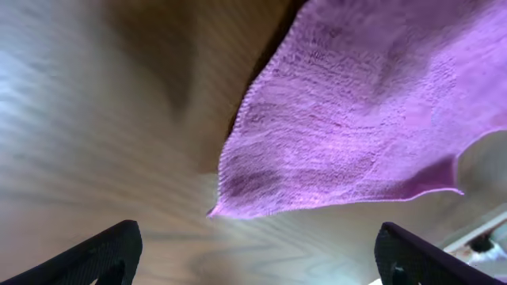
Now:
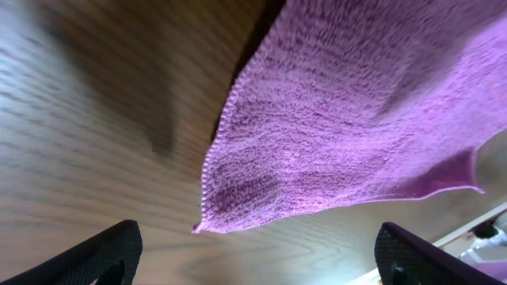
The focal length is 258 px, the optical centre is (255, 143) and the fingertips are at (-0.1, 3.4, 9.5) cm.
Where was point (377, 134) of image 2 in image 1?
[363, 136]
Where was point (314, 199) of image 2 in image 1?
[311, 195]
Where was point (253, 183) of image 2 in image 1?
[260, 174]
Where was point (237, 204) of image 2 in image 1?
[246, 191]
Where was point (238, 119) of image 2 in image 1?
[250, 117]
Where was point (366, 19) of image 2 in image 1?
[345, 43]
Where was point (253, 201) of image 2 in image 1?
[260, 190]
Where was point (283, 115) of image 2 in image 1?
[285, 116]
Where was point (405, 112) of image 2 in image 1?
[385, 117]
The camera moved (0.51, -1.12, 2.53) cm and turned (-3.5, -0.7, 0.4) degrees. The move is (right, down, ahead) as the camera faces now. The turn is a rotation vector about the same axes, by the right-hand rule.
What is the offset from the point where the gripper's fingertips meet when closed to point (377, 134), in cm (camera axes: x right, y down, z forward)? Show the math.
Same point in image 1: (363, 136)
Lens distortion: small
Corrected for the turn = (363, 136) rotated by (3.5, 0.7, -0.4) degrees = (367, 119)
Parallax in y = 119 - 134 = -15 px
Pixels from centre = 119 - 143 = -24 px
Depth = (focal length · move down - pixels from centre · move ahead) / parallax = (258 · (-1.12) - (-24) · 2.53) / (-15) = (-288.96 - (-60.72)) / (-15) = -228.24 / (-15) = 15.2 cm
Right of the camera = (x - centre x) · depth / focal length = (377 - 255) · 15.2 / 258 = 7.2 cm
Down from the camera = (y - centre y) · depth / focal length = (134 - 143) · 15.2 / 258 = -0.5 cm
Offset = (right, down, depth) - fingertips = (7.2, -0.5, 15.2) - (-0.1, 3.4, 9.5) = (7.3, -3.9, 5.7) cm
Is that point where the fingertips would close? no
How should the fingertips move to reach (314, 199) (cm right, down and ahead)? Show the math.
Same point in image 1: (311, 195)
Lens distortion: small
Corrected for the turn = (311, 195) rotated by (3.5, 0.7, -0.4) degrees = (314, 178)
Parallax in y = 178 - 199 = -21 px
Pixels from centre = 178 - 143 = 35 px
Depth = (focal length · move down - pixels from centre · move ahead) / parallax = (258 · (-1.12) - 35 · 2.53) / (-21) = (-288.96 - 88.55) / (-21) = -377.51 / (-21) = 18.0 cm
Right of the camera = (x - centre x) · depth / focal length = (314 - 255) · 18.0 / 258 = 4.1 cm
Down from the camera = (y - centre y) · depth / focal length = (199 - 143) · 18.0 / 258 = 3.9 cm
Offset = (right, down, depth) - fingertips = (4.1, 3.9, 18.0) - (-0.1, 3.4, 9.5) = (4.2, 0.5, 8.5) cm
Is that point where the fingertips would close? no
